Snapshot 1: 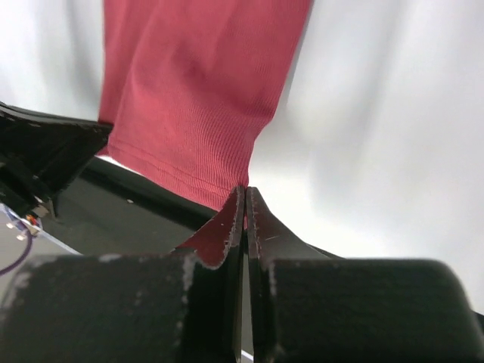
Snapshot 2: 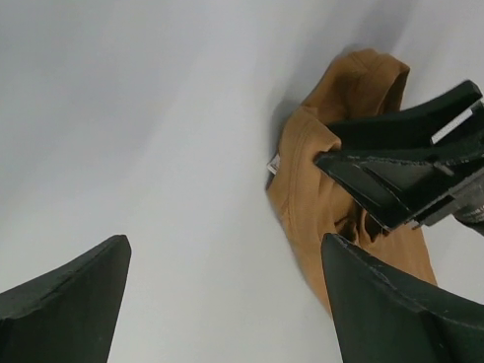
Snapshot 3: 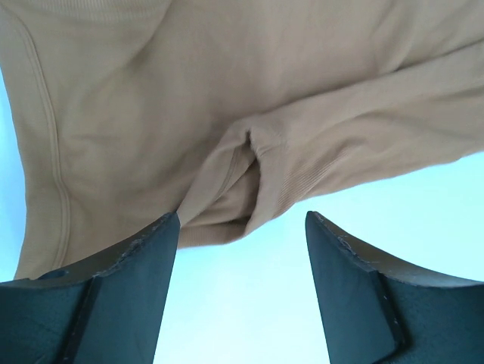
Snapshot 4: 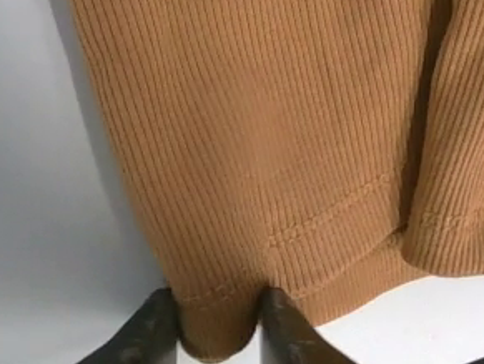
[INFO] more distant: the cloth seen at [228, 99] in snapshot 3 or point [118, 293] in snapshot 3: cloth seen at [228, 99] in snapshot 3
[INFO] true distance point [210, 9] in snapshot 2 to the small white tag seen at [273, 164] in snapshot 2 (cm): 13.0
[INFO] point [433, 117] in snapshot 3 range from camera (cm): 23.9
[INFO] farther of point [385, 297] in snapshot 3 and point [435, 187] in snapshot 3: point [435, 187] in snapshot 3
